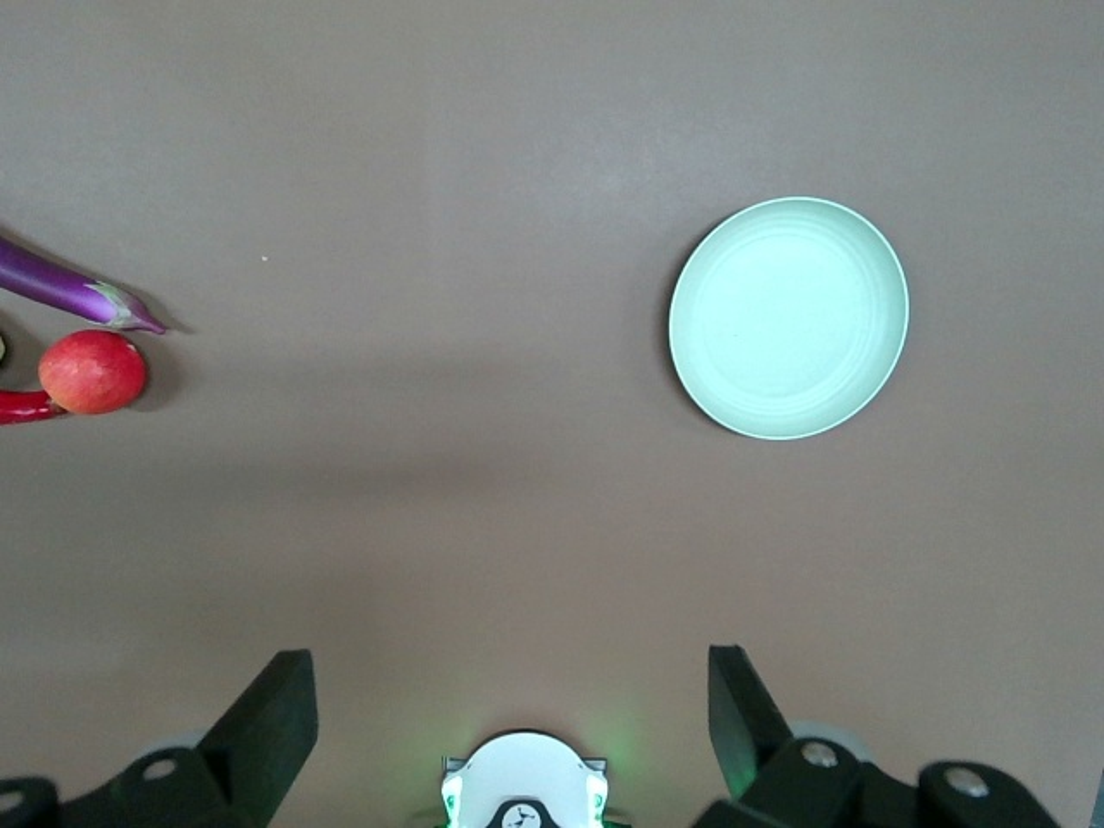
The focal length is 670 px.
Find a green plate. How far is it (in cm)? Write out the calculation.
Position in the image: (789, 319)
Opposite edges: (732, 431), (844, 207)
Apparent size = sqrt((844 - 732)**2 + (431 - 207)**2) = 250 px
Actual size ~ 22.7 cm
Depth = focal length * actual size / apparent size = 670 * 22.7 / 250 = 60.8 cm
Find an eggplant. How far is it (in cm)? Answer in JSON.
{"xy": [69, 292], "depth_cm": 58.9}
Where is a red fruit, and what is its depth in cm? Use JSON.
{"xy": [94, 371], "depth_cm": 58.3}
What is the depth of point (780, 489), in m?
0.682
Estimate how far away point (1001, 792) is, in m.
0.092
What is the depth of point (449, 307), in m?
0.633
